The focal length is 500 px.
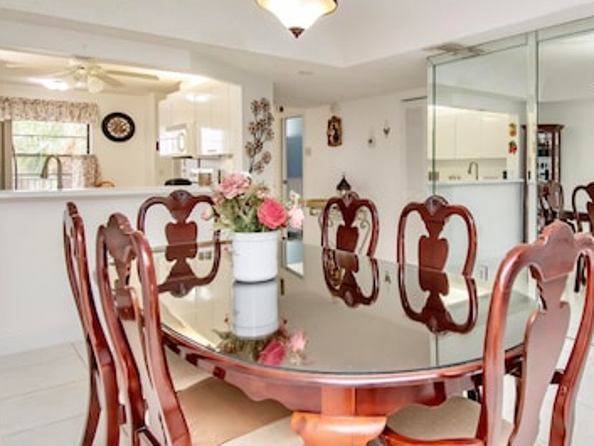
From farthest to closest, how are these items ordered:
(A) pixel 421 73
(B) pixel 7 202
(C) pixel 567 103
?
(A) pixel 421 73
(B) pixel 7 202
(C) pixel 567 103

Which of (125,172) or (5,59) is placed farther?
(125,172)

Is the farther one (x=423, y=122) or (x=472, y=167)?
(x=423, y=122)

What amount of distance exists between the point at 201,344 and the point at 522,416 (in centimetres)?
83

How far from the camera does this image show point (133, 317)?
1.31m

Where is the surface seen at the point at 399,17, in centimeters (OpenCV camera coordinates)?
(80, -161, 367)

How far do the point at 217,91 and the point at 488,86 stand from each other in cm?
278

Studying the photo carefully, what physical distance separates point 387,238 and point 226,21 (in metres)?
3.44

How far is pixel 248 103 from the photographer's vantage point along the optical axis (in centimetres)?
483

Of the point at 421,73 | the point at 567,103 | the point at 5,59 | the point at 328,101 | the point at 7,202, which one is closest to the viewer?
the point at 567,103

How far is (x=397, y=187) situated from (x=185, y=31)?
3.20 meters

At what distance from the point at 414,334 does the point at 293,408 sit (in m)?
0.41

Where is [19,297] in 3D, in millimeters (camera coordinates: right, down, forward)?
(-1752, 452, 3675)

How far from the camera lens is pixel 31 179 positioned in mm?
7087

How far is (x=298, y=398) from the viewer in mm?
1231

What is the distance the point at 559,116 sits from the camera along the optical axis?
3.10m

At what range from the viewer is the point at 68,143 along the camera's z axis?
24.3 ft

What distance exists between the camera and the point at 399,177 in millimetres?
5876

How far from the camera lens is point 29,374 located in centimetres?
325

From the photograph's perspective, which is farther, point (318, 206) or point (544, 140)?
point (318, 206)

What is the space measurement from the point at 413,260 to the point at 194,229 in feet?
10.8

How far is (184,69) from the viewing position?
159 inches

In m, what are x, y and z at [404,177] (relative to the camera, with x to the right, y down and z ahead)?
(1.31, -0.55, 5.84)
